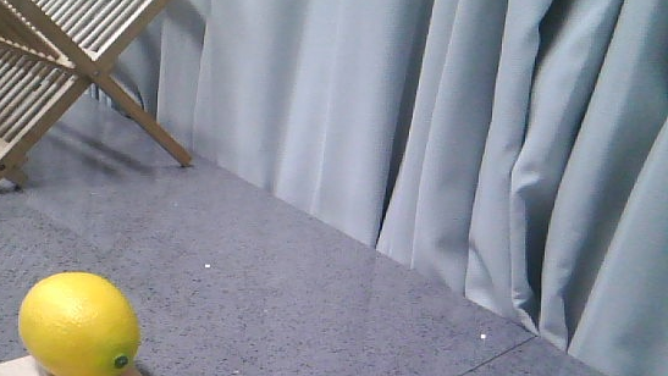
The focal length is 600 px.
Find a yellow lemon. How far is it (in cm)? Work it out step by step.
Pixel: (77, 320)
Endpoints: (18, 327), (138, 327)
Size in the image = 138 - 18 = 120 px
True size ~ 7.2 cm
Depth = focal length * true size / size in the image = 600 * 7.2 / 120 = 36.0 cm
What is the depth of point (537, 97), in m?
0.485
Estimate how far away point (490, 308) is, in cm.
57.9
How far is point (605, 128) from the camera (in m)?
0.453
